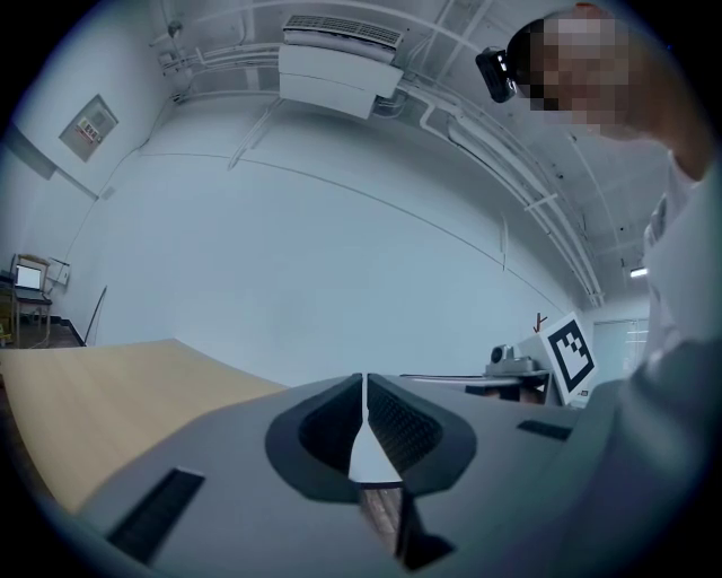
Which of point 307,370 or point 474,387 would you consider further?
point 307,370

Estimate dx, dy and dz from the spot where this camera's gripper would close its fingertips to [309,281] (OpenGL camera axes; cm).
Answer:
(-30.7, 9.9, -84.7)

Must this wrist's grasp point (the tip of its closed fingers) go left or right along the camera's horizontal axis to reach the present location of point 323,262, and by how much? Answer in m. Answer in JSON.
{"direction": "left", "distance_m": 0.235}

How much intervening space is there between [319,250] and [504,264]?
168.1cm

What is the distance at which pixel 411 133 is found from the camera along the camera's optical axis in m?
1.350

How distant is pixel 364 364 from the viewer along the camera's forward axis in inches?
37.88

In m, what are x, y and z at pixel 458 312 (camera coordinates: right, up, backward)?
(0.718, -0.167, -1.159)

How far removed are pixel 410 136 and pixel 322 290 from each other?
69.16 inches

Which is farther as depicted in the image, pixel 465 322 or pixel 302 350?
pixel 465 322

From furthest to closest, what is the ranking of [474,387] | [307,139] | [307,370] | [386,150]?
[386,150] > [307,139] > [307,370] > [474,387]

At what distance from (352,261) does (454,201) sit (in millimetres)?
1109

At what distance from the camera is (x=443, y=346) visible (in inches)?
43.13

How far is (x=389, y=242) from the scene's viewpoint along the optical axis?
1103mm

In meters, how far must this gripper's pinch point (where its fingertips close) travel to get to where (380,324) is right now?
0.925

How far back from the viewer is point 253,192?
0.940m

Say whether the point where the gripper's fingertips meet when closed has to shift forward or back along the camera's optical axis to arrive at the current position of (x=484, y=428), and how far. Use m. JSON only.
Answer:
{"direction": "back", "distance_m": 0.065}

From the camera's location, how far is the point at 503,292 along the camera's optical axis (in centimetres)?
131.5

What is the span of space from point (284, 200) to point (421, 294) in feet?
3.593

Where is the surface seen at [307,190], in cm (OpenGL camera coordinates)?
(-36.4, 67.0, -102.6)

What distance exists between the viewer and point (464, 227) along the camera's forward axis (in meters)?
1.293

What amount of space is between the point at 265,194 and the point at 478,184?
6.696 ft

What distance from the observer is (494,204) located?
1.476 meters

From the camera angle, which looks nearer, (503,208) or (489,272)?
(489,272)

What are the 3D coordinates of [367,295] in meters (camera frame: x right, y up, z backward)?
(0.034, -0.034, -1.020)

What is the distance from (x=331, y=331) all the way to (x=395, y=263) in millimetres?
585

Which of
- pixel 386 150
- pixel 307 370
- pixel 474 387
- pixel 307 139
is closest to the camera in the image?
pixel 474 387

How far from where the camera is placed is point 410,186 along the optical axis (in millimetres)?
1218
